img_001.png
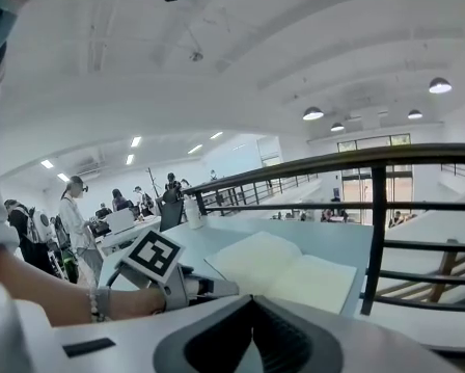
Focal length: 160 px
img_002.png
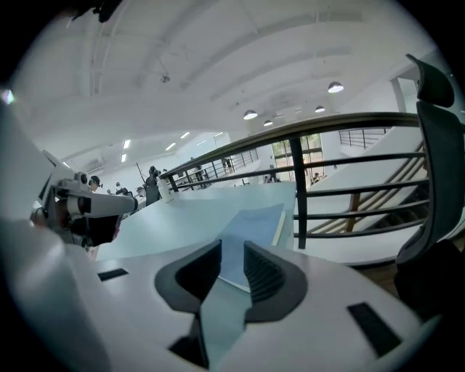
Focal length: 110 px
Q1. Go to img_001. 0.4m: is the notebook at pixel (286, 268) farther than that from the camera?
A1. nope

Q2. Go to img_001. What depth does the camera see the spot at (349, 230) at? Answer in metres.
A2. 0.424m

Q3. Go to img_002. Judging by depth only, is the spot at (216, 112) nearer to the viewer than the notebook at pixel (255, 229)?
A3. nope

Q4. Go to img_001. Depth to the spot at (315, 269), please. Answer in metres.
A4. 0.281m

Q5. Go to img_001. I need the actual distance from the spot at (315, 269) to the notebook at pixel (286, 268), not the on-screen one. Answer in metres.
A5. 0.067m

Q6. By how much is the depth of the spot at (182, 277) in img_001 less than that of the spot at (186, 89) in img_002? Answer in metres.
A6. 2.505m

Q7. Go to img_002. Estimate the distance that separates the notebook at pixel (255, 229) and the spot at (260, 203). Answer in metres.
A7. 0.140m

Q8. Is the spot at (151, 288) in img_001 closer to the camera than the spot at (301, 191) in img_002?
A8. yep

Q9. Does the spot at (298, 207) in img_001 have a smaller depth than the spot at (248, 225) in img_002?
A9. nope

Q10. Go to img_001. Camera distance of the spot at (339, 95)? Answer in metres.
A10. 4.358m

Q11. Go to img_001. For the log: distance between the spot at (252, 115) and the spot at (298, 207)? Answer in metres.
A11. 4.029m

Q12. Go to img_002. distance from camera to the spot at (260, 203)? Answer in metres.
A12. 0.383m

